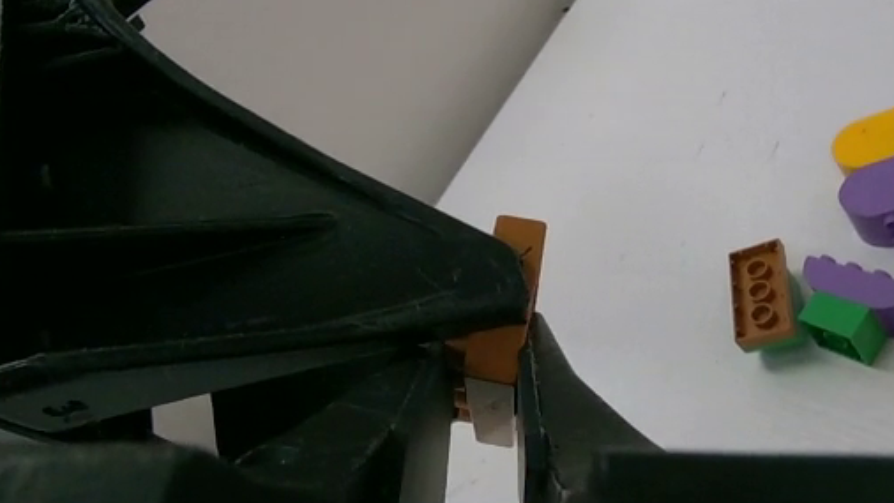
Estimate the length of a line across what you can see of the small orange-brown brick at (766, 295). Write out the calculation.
Real size ≈ 3.4 cm
Edge pixels: (732, 303), (789, 290)
Size in the image = √((789 - 732)² + (303 - 290)²) = 58 px
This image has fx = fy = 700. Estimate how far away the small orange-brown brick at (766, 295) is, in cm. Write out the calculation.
Distance from the camera = focal length · real size / size in the image = 700 · 3.4 / 58 = 41.0 cm
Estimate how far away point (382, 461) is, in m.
0.074
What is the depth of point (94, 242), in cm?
10.5
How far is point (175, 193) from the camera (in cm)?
11.9
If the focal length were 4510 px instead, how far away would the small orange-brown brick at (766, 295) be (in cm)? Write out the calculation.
Distance from the camera = focal length · real size / size in the image = 4510 · 3.4 / 58 = 264.4 cm
